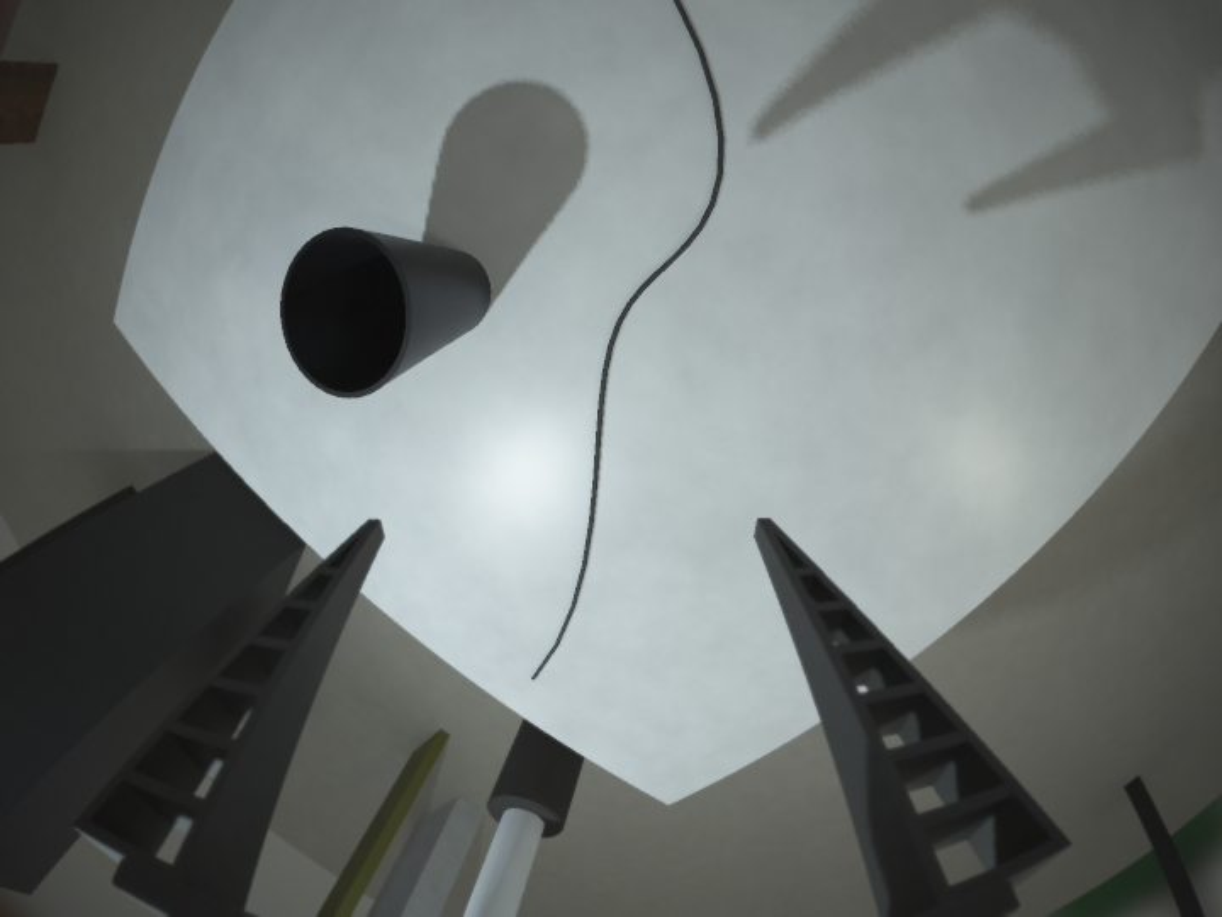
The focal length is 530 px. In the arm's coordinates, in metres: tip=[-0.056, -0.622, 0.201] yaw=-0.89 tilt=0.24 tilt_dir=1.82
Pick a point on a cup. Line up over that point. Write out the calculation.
Cup: at (367, 306)
Where the gripper would land: (646, 384)
Error right in the picture ≈ -0.156 m
Error up in the picture ≈ 0.053 m
Picture right, in the arm's axes = (cos(yaw), sin(yaw)) = (cos(-0.89), sin(-0.89)) = (0.629, -0.777)
Picture up, in the arm's axes = (-sin(yaw), cos(yaw)) = (0.777, 0.629)
Move = error right × picture right + error up × picture up = -0.156 × (0.629, -0.777) + 0.053 × (0.777, 0.629) = (-0.057, 0.155) m
Goal = tip + move = (-0.056, -0.622) + (-0.057, 0.155) = (-0.113, -0.467) m
Length of the move = √((-0.057)² + 0.155²) = 0.165 m
Already lined up (within 0.02 m)? 0.165 ≥ 0.02, so no
